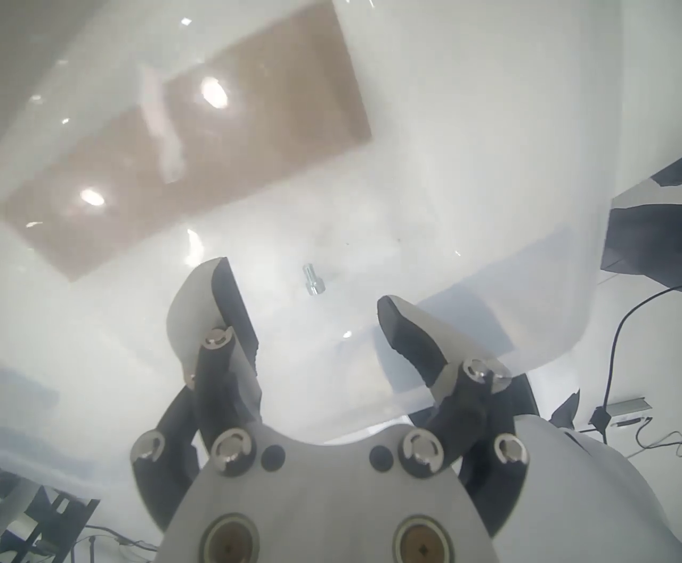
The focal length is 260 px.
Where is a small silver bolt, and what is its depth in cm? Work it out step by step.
Pixel: (313, 279)
Endpoints: (308, 263), (317, 294)
Size in the image = √((317 - 308)² + (294 - 263)²) = 32 px
Physical size ≈ 2.4 cm
Depth = focal length · physical size / size in the image = 260 · 2.4 / 32 = 19.5 cm
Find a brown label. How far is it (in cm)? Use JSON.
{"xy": [187, 138], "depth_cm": 14.8}
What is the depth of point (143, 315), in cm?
19.9
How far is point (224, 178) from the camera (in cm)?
15.7
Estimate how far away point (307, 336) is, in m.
0.201
